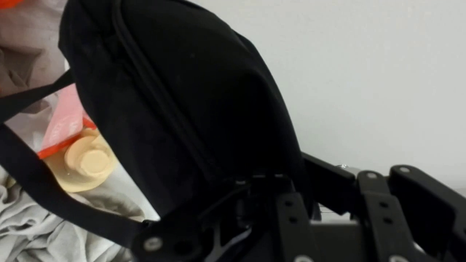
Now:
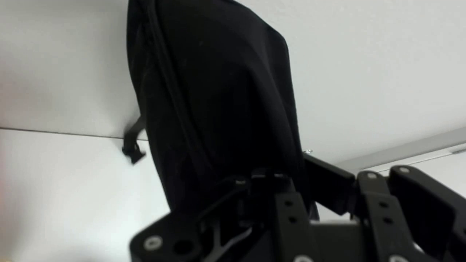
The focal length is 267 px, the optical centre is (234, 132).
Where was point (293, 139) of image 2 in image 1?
on the gripper
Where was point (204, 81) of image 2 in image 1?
moved
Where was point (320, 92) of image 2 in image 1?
[369, 94]
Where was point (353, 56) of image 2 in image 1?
[408, 62]
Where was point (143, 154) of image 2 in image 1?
hidden
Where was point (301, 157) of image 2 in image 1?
on the gripper
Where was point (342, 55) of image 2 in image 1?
[397, 59]
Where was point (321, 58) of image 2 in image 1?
[377, 58]
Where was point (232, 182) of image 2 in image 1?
on the gripper
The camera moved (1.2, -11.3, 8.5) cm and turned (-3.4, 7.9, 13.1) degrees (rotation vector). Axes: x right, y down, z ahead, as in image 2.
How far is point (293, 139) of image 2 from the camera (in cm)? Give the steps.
Same point in image 1: it moves with the camera, so can't triangulate
Depth by eye ~ 14.3 cm
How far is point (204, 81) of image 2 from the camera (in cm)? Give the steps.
Same point in image 1: it moved, so can't triangulate
Depth by eye ~ 14.0 cm
